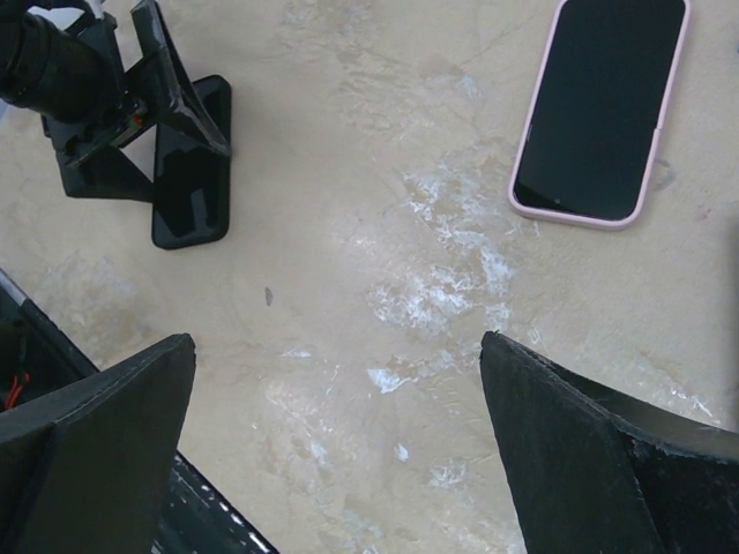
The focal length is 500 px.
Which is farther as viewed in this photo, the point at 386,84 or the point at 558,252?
the point at 386,84

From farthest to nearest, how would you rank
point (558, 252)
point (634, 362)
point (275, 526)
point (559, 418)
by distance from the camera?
point (275, 526) → point (558, 252) → point (634, 362) → point (559, 418)

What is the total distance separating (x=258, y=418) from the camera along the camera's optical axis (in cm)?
36.1

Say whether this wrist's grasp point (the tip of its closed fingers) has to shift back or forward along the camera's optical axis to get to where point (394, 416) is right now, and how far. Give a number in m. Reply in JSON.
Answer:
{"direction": "forward", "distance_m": 0.180}

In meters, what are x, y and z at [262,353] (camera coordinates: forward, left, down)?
(0.371, 0.080, 0.058)

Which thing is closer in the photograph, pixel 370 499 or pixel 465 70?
pixel 370 499

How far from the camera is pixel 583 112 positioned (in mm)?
315

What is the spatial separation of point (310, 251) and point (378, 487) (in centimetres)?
17.1

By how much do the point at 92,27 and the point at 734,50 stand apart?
40.8cm

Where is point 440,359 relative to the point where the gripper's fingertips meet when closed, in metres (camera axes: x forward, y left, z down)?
(0.177, -0.056, 0.025)

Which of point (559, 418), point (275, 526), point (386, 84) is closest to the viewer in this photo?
point (559, 418)

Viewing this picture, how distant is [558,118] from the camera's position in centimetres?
31.9

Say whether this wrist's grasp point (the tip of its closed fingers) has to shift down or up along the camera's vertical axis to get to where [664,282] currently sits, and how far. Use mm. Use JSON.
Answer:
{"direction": "up", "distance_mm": 25}

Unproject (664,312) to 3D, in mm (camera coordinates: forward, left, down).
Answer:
(288, -164, 20)

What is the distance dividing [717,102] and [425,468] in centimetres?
27.6

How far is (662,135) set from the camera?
30.8 centimetres

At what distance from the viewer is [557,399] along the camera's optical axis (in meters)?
0.10

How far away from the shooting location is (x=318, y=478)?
33.6cm

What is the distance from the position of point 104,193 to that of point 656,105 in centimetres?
38.8

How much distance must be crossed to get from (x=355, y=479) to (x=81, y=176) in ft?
0.98

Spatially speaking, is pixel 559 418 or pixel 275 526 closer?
pixel 559 418

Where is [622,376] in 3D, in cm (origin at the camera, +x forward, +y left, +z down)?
(28.8, -14.2, 5.6)

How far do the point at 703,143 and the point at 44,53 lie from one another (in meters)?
0.40

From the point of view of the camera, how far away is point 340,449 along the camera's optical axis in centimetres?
33.5

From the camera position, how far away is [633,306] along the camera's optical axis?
293 mm

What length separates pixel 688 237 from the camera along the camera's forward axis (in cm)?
29.1

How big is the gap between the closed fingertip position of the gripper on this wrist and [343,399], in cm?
20.2
